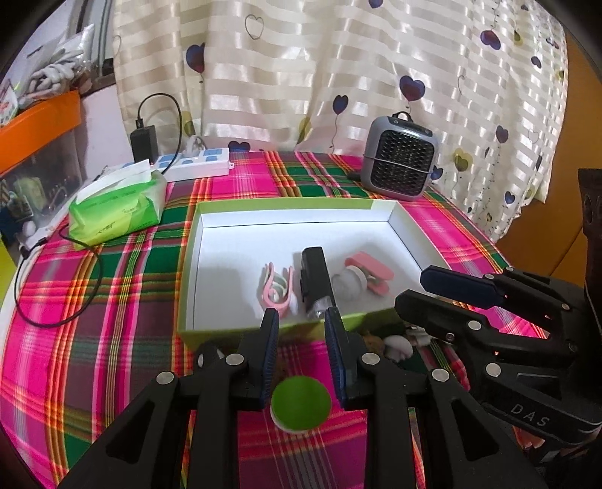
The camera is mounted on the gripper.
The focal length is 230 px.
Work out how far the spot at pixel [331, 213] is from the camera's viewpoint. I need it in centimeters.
26.8cm

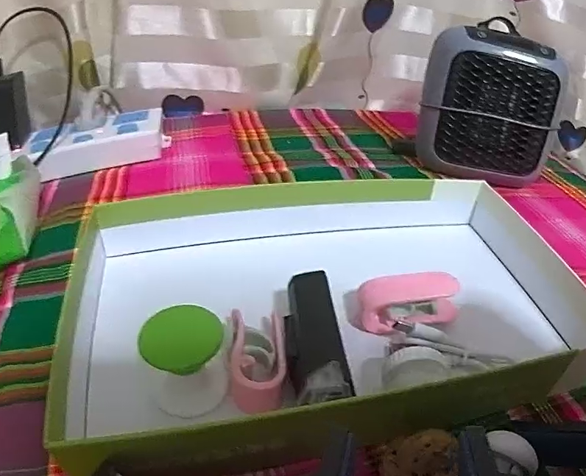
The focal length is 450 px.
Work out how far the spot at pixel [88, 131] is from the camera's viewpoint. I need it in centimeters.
37.9cm

